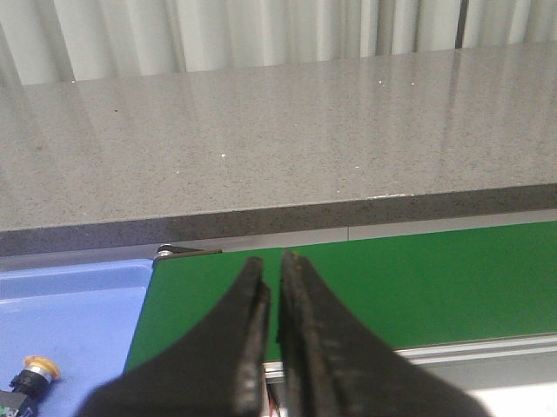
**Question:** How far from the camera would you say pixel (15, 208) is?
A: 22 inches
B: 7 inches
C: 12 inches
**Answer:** A

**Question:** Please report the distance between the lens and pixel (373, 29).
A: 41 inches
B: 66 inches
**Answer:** A

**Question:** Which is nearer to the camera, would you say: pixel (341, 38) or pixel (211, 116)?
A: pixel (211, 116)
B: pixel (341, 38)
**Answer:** A

